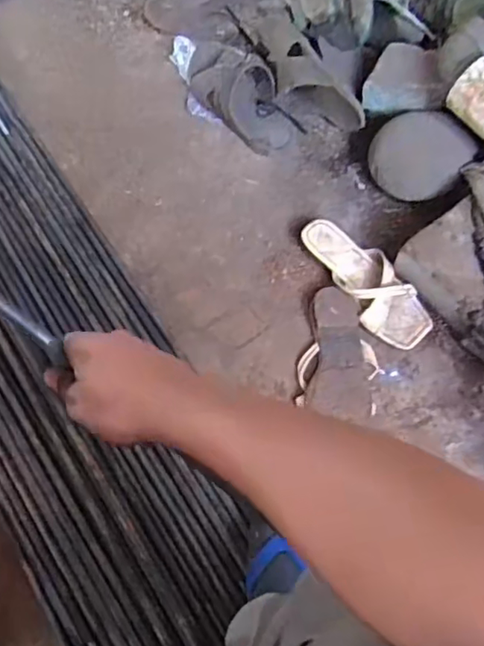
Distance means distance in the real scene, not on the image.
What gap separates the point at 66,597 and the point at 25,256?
492 mm

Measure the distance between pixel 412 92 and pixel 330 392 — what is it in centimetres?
55.6

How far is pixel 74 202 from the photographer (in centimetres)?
95.1

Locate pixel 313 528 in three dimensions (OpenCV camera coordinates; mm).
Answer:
(32, 91, 259)

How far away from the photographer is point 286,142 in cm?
103.1

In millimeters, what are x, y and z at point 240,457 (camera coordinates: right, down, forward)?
(-1, 70, 302)

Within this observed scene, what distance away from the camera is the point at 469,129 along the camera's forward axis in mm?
966

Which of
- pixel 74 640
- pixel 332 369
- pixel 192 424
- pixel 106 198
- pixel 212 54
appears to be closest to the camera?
pixel 192 424

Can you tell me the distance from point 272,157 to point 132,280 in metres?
0.335

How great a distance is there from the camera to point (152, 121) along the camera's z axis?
3.501ft

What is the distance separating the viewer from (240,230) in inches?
37.63

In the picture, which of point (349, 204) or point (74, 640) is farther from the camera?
point (349, 204)

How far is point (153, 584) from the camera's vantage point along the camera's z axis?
0.670 metres

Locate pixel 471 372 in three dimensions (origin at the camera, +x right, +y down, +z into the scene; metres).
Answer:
(0.327, 0.071, 0.844)

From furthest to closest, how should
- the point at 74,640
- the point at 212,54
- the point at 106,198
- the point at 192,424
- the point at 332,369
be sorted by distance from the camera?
1. the point at 212,54
2. the point at 106,198
3. the point at 332,369
4. the point at 74,640
5. the point at 192,424

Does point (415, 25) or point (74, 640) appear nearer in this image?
point (74, 640)

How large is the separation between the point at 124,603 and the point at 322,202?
67.1 centimetres

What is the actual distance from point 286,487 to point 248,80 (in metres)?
0.932

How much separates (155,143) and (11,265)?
1.122 feet

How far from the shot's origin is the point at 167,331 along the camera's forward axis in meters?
0.849

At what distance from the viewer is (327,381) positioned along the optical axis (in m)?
0.818

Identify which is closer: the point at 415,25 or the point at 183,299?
the point at 183,299

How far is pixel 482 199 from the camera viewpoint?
888 millimetres
